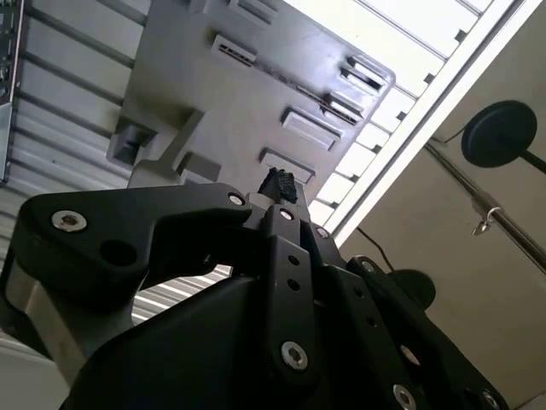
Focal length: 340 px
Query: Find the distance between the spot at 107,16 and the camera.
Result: About 11.3 in.
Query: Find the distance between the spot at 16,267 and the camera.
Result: About 2.7 in.
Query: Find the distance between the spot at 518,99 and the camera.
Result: About 41.9 in.
